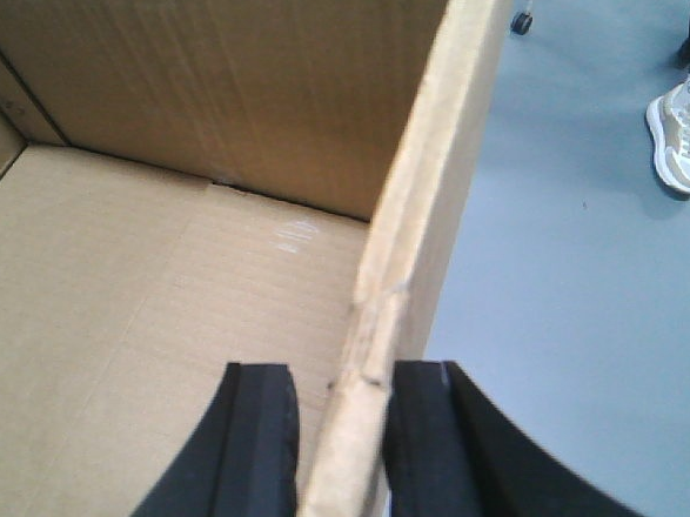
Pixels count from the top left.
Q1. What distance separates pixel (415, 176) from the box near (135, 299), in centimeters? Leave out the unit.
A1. 23.9

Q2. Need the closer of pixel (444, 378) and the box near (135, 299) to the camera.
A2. pixel (444, 378)

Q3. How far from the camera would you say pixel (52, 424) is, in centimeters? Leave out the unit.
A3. 28.7

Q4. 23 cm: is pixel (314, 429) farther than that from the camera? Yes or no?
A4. Yes

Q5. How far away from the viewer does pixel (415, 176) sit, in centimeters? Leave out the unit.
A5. 11.2

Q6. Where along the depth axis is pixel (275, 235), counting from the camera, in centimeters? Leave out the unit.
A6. 33.3

